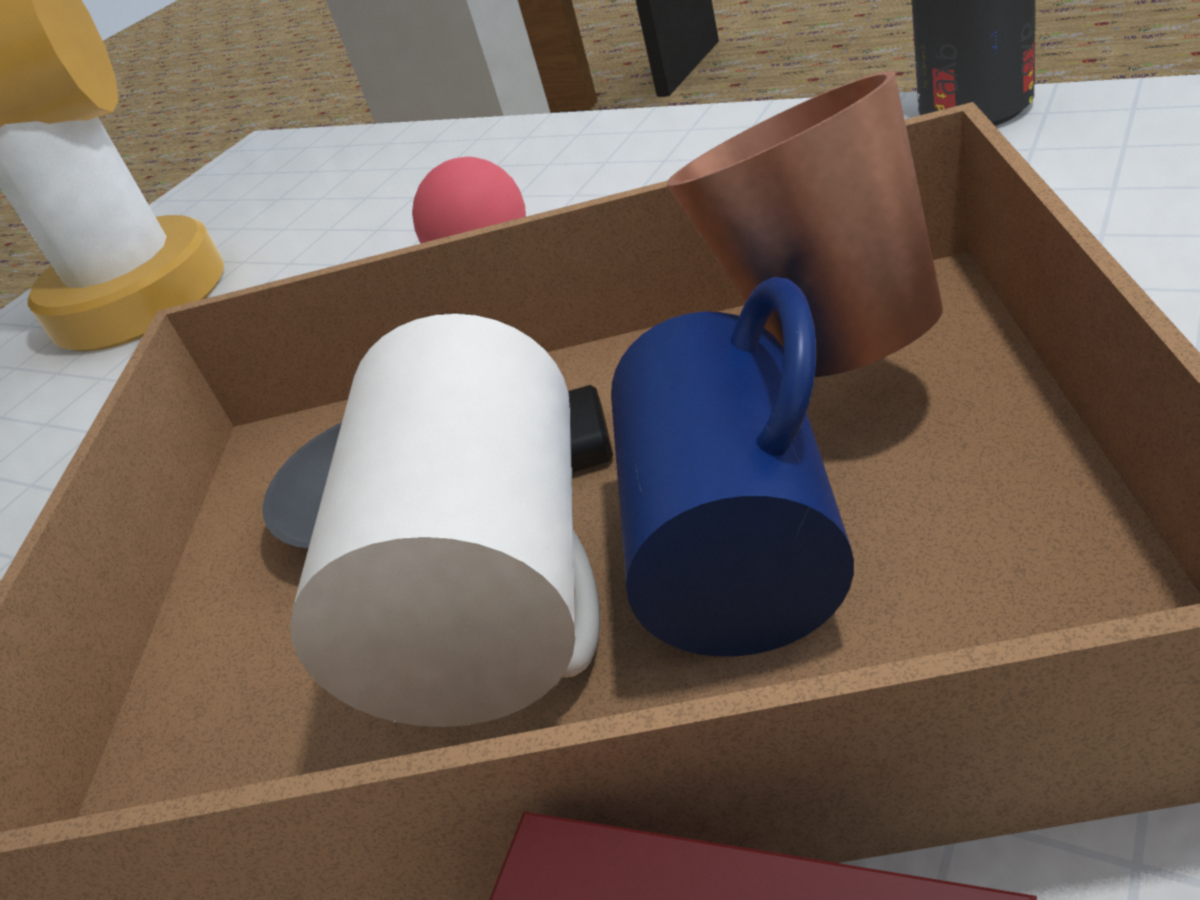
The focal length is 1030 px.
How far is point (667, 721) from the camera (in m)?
0.248
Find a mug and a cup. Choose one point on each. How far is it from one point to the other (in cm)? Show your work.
Mug: pixel (448, 532), depth ≈ 26.9 cm
Cup: pixel (824, 219), depth ≈ 35.3 cm
Offset across the image ≈ 15.4 cm
Depth offset = 35.3 - 26.9 = 8.4 cm
Distance = √(offset across the image² + depth offset²) = √(15.4² + 8.4²) = 17.5 cm
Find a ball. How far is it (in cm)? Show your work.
Location: (464, 198)
Opposite edges: (412, 207), (514, 181)
Apparent size = √((514 - 412)² + (207 - 181)²) = 105 px
Real size ≈ 6.0 cm
Distance = focal length × real size / apparent size = 1030 × 6.0 / 105 = 58.9 cm
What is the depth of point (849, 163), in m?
0.347
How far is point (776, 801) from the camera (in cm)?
26.8
